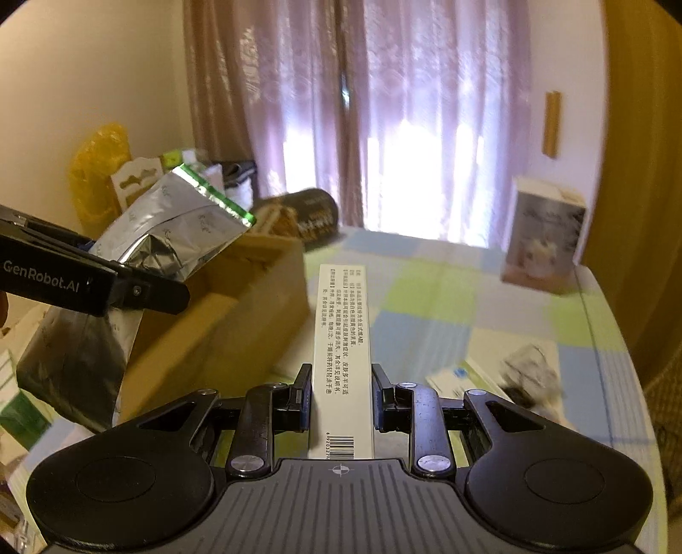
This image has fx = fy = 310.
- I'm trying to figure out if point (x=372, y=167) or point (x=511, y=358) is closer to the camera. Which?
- Point (x=511, y=358) is in front.
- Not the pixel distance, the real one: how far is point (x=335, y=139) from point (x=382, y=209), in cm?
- My estimate is 43 centimetres.
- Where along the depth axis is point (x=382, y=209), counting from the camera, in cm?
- The camera is 157 centimetres from point (x=382, y=209).
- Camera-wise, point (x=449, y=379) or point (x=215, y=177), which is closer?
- Point (x=449, y=379), I think.
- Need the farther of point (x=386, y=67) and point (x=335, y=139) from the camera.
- It would be point (x=335, y=139).
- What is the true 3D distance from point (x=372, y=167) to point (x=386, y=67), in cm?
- About 51 centimetres, straight-line.
